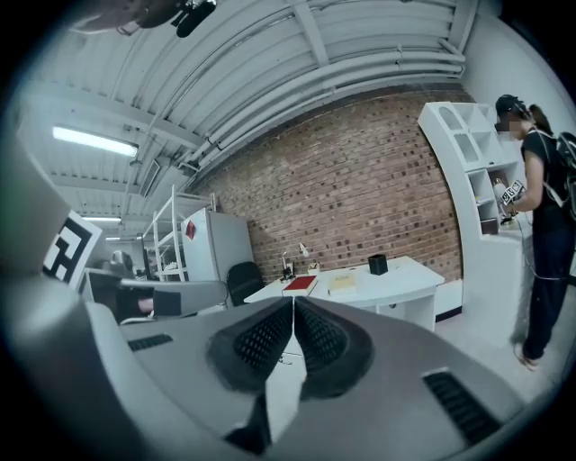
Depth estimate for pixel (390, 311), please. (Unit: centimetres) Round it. 67 cm
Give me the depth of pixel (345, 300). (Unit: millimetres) 597 mm
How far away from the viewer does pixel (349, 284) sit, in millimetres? 681 mm
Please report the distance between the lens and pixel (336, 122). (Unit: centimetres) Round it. 119 cm
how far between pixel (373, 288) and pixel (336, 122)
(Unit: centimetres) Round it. 155 cm
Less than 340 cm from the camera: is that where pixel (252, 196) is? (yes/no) Yes
